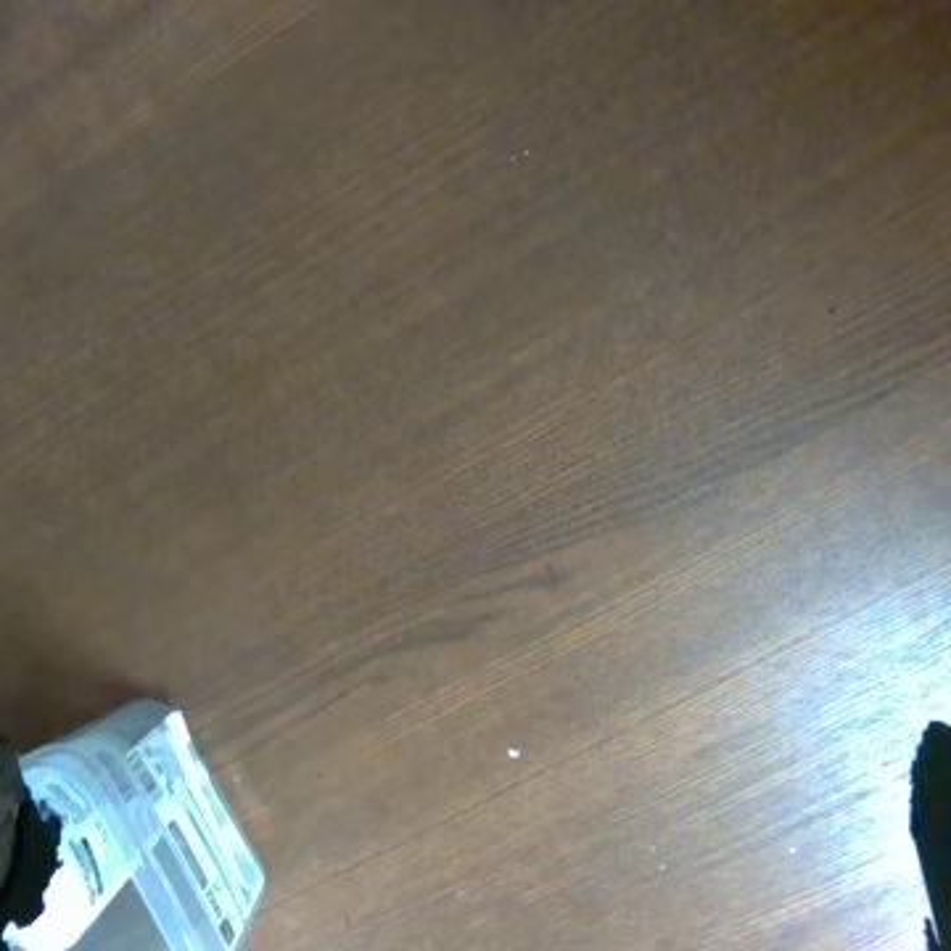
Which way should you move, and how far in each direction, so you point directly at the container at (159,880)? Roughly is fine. Left: 104 mm, down: 200 mm.
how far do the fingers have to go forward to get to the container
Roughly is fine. Approximately 153 mm.
